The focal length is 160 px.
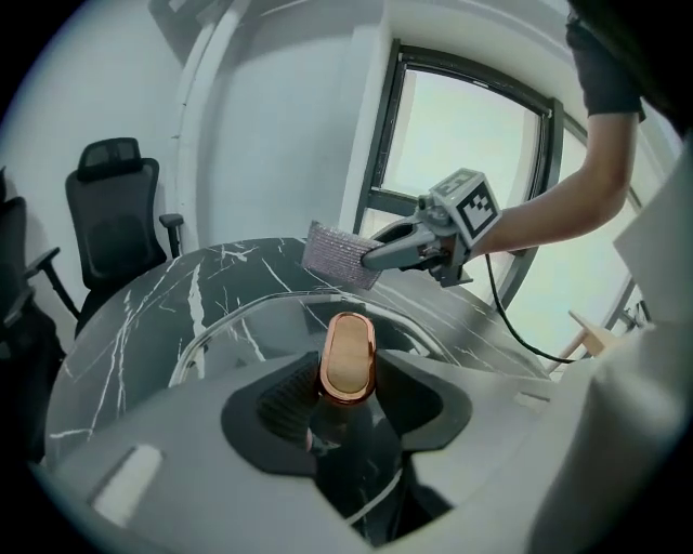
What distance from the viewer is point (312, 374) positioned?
0.313ft

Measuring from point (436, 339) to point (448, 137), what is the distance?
0.929 m

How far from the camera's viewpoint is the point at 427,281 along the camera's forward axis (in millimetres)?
413

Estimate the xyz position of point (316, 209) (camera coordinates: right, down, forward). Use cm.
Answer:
(-10.7, -23.2, 56.3)

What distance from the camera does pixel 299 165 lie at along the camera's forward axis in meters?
0.525

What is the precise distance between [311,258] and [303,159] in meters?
0.487

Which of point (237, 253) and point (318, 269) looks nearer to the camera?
point (318, 269)

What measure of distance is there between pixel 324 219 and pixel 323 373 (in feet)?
1.774

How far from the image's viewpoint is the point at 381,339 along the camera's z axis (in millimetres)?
207

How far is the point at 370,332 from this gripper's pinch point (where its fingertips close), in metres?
0.017

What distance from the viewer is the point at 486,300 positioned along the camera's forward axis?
0.834 m

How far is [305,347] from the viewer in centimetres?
17.2

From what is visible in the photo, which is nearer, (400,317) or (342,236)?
(342,236)

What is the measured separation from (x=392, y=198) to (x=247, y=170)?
69.2 centimetres

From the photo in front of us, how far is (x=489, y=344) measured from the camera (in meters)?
0.222

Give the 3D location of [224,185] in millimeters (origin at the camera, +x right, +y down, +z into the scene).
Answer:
(-618, -446, 656)

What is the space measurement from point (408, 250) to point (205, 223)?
45.21 inches

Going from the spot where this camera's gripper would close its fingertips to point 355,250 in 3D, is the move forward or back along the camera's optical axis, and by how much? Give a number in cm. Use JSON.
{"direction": "forward", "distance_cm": 11.4}

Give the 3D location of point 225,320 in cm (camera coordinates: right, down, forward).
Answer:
(-15.1, 6.0, 17.3)

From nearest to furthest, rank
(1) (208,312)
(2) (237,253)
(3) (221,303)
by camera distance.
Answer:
(1) (208,312)
(3) (221,303)
(2) (237,253)

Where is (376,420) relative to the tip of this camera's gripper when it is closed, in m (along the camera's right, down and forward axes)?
(0.018, 0.076, 0.003)

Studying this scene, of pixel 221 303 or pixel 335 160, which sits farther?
pixel 335 160

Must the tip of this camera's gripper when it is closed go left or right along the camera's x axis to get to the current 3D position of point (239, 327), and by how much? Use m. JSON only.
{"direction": "left", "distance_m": 0.139}

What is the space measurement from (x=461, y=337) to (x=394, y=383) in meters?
0.227

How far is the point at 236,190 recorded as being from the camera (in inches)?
25.50

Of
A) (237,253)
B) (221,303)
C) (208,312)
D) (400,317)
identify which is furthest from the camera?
(237,253)

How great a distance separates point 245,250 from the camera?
376 mm
